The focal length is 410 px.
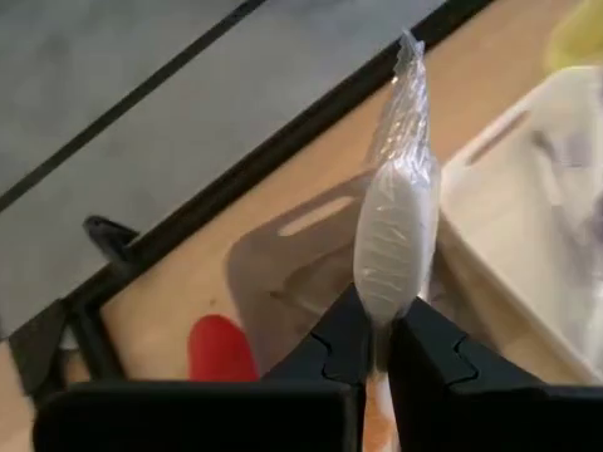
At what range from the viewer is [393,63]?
0.371 metres

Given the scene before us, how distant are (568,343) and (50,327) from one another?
41.7cm

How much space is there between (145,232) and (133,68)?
5.304 ft

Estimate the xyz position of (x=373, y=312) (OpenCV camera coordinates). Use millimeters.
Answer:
(15, 18, 84)

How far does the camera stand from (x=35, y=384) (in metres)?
0.360

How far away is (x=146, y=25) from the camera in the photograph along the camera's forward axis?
1.818 metres

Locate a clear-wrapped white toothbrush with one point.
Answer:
(397, 226)

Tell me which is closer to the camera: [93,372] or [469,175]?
[469,175]

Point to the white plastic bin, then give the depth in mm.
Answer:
(582, 239), 261 mm

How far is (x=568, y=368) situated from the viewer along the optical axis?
0.264m

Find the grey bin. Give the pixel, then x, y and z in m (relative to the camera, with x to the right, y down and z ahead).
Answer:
(304, 256), at (0.003, 0.026, 0.340)

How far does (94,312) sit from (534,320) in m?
0.370

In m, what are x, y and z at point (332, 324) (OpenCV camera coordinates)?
(0.006, 0.019, 0.078)

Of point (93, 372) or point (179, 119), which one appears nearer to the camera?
point (93, 372)

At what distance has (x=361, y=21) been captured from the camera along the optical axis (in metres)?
1.481

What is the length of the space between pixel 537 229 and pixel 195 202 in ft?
0.945

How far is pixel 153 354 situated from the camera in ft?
1.187

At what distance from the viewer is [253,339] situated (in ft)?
1.066

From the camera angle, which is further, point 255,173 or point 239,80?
point 239,80

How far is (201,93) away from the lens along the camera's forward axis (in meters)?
1.589
